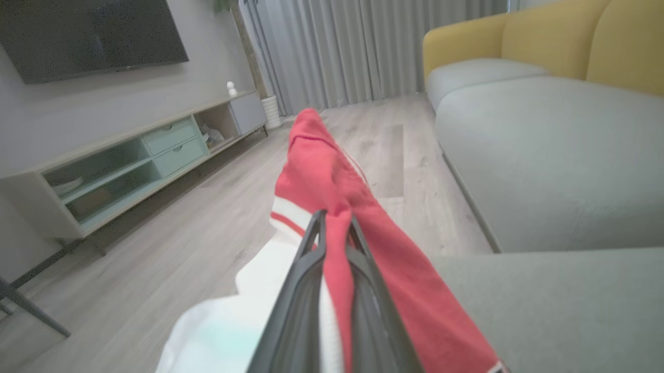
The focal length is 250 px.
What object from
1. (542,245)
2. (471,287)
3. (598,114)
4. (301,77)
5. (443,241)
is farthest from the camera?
(301,77)

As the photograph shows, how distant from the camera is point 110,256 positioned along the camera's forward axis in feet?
4.25

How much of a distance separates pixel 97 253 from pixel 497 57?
10.649 feet

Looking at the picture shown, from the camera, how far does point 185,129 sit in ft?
5.99

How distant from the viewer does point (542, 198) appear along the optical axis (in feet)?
1.58

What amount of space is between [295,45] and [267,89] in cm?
70.8

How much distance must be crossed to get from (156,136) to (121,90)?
0.52 m

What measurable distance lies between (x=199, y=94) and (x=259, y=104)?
57.5 cm

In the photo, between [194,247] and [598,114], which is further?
[194,247]

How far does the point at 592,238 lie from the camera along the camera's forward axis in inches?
15.97

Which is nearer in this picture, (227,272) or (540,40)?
(227,272)

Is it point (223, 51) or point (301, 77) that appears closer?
point (223, 51)

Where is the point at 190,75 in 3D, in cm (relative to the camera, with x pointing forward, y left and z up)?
(231.9, 131.5, 114.7)

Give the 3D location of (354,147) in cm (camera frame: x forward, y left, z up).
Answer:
(191.4, -16.8, 37.9)

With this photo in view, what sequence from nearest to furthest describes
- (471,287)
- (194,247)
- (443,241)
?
(471,287), (443,241), (194,247)

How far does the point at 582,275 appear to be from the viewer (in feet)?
0.85

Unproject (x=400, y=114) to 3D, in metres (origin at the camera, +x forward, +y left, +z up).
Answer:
(2.458, -0.670, 0.813)

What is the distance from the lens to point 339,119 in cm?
286.4

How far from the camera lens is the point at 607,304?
0.23m

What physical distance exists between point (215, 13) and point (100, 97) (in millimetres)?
1697

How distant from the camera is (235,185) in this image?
1.77 meters

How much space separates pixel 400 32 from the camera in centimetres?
299.3

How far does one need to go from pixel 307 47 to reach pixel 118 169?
8.989 ft
